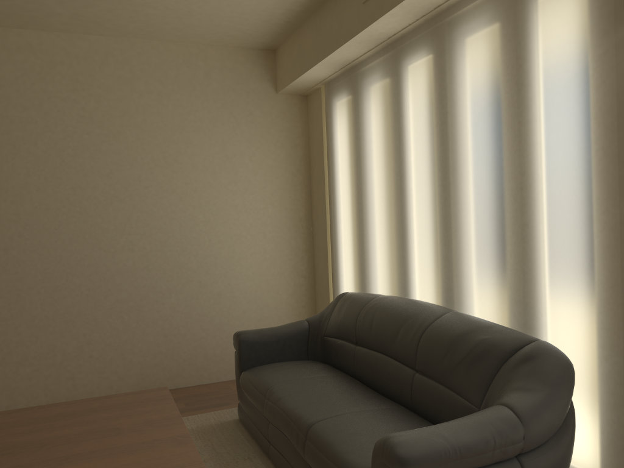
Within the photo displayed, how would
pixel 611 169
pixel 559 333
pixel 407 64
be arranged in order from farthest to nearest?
pixel 407 64 → pixel 559 333 → pixel 611 169

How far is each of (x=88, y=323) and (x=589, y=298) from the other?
147 inches

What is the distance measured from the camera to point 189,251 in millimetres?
4732

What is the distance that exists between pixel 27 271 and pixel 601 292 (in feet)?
13.1

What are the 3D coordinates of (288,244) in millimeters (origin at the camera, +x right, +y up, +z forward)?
(-221, -100, 5080)

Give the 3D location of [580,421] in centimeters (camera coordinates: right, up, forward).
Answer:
(117, -82, 235)

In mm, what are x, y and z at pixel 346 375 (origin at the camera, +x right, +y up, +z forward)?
(214, -879, 3351)

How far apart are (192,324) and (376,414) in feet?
8.32

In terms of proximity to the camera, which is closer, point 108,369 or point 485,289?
point 485,289

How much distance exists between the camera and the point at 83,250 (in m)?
4.41

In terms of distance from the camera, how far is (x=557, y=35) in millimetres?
2365

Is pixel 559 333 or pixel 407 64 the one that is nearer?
pixel 559 333

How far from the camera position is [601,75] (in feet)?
7.13

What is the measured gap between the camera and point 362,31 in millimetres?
3431

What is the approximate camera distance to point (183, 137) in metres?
4.71

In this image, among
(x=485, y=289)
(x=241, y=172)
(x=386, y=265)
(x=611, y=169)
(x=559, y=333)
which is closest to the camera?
(x=611, y=169)

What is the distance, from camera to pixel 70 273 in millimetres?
4377

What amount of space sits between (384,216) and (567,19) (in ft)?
5.98

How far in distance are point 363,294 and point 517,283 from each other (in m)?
1.20

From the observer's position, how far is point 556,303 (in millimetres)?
2445

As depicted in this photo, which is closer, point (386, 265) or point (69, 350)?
point (386, 265)

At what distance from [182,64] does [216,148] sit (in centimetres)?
77

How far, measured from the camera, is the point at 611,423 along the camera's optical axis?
221 centimetres
